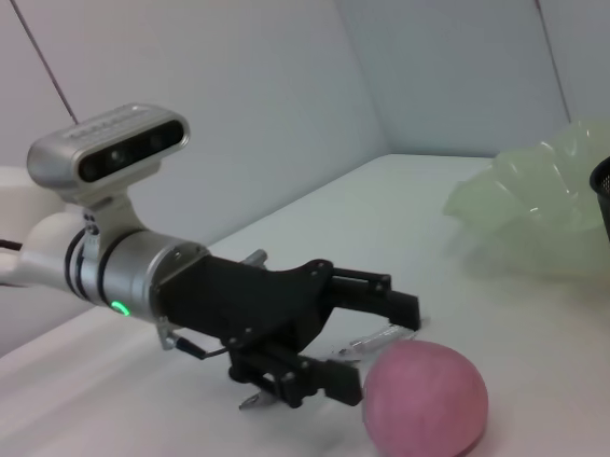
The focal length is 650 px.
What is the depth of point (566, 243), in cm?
43.9
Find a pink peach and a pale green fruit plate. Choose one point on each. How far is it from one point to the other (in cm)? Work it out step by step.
Pink peach: at (424, 400), depth ~ 32.1 cm
Pale green fruit plate: at (560, 199), depth ~ 57.6 cm
Gap in the image plane ~ 17.8 cm
Depth gap = 57.6 - 32.1 = 25.5 cm
Total distance = sqrt(gap in the image plane**2 + depth gap**2) = sqrt(17.8**2 + 25.5**2) = 31.1 cm
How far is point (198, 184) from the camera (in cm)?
87.7
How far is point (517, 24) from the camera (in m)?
0.657
